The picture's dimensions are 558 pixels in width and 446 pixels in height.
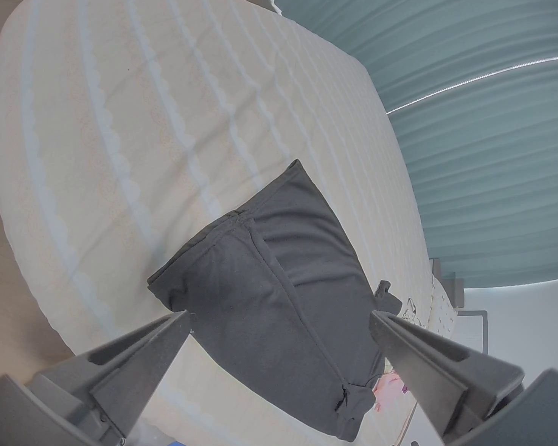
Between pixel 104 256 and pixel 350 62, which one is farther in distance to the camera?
pixel 350 62

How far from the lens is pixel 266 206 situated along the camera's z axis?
0.266 meters

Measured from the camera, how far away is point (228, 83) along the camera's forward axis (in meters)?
0.255

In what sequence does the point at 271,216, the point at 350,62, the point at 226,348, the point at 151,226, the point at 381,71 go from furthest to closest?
the point at 381,71
the point at 350,62
the point at 271,216
the point at 226,348
the point at 151,226

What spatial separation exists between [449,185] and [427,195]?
190mm

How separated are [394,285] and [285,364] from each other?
530mm

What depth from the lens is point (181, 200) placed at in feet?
0.636

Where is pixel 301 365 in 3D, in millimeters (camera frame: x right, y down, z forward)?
(35, 218, 261)

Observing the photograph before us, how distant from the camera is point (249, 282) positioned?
0.735ft

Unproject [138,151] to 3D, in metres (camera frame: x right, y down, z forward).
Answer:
(-0.142, -0.072, 0.166)

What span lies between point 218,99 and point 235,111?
2.9 centimetres

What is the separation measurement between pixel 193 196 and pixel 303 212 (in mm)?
168

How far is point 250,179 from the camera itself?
261mm

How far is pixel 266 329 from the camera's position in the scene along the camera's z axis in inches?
9.06

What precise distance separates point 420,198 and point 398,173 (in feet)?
2.395

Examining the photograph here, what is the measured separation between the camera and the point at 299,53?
428 millimetres

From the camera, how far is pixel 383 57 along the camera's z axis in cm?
104.1

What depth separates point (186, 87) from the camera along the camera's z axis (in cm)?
20.8

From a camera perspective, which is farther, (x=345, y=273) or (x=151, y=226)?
(x=345, y=273)

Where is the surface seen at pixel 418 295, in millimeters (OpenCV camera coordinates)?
(731, 382, 862)

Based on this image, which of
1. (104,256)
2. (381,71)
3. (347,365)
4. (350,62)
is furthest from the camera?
(381,71)

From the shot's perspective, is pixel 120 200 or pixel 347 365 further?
pixel 347 365

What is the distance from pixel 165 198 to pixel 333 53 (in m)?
0.868
